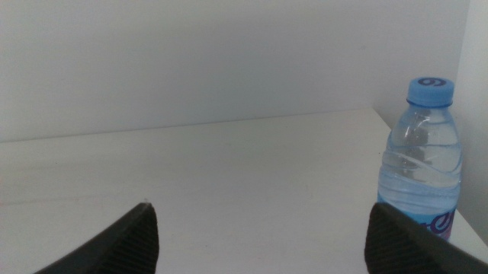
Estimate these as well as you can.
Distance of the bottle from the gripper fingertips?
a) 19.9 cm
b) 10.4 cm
a
